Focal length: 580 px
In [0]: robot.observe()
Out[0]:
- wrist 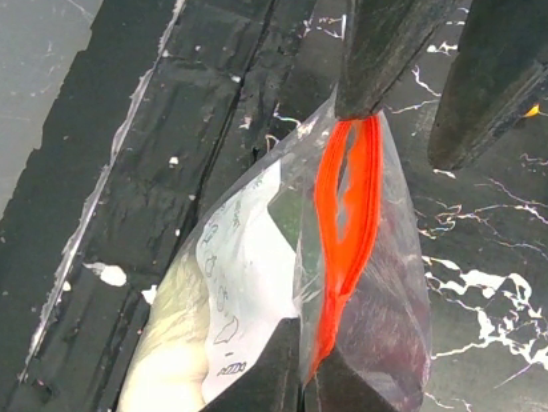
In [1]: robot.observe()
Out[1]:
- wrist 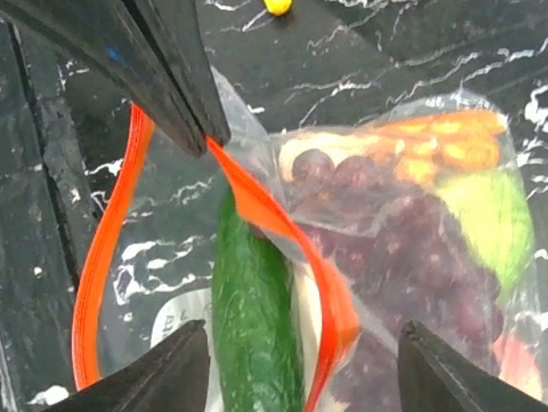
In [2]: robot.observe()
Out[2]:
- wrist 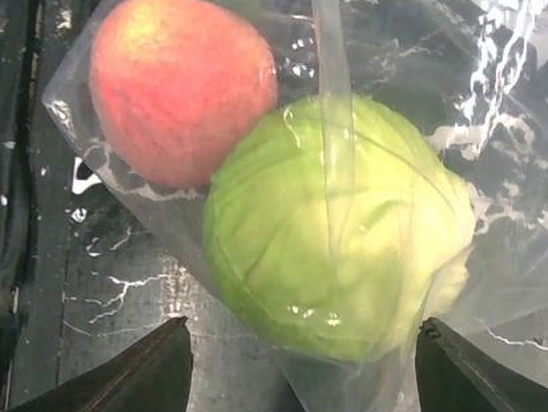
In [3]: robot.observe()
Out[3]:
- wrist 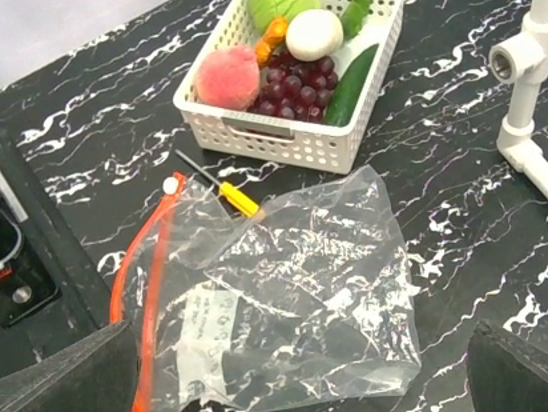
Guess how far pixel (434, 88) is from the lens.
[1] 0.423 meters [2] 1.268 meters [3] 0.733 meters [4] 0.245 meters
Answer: [3]
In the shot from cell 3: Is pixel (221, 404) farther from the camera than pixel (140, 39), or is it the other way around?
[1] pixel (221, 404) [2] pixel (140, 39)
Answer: [2]
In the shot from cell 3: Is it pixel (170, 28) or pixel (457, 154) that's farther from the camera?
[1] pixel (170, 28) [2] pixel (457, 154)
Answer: [1]
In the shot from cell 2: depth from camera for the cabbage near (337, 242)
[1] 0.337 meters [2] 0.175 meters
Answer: [2]
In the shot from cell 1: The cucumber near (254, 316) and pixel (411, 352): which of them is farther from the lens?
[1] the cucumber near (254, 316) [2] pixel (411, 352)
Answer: [1]
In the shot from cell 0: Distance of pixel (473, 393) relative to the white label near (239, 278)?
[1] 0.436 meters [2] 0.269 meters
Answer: [2]
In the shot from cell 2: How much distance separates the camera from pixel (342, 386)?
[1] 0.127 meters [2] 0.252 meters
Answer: [2]
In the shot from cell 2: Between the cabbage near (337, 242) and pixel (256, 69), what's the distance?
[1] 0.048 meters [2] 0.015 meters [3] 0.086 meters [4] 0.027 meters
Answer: [3]
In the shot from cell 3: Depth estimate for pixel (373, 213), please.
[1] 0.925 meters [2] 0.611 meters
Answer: [2]
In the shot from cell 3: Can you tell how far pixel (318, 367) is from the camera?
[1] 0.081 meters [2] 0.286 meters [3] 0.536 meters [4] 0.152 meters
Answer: [3]
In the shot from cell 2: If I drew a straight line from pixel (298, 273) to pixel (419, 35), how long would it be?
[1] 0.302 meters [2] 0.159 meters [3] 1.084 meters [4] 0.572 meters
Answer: [2]
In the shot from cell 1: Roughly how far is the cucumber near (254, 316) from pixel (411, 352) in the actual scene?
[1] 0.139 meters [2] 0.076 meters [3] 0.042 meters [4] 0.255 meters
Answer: [1]
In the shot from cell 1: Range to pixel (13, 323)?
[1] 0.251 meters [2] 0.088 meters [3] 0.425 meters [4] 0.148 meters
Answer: [3]
